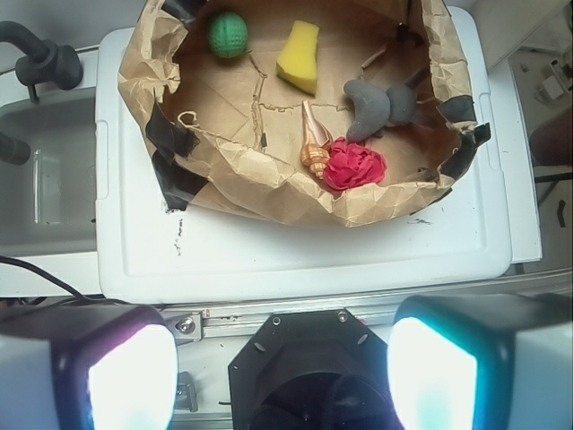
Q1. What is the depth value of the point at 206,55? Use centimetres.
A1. 30.7

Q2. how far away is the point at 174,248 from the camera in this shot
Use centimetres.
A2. 29.2

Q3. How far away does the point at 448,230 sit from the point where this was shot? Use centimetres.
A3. 28.7

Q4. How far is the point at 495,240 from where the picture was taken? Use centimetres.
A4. 28.4

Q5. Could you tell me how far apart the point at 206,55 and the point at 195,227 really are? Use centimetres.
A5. 18.3

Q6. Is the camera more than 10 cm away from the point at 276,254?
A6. yes

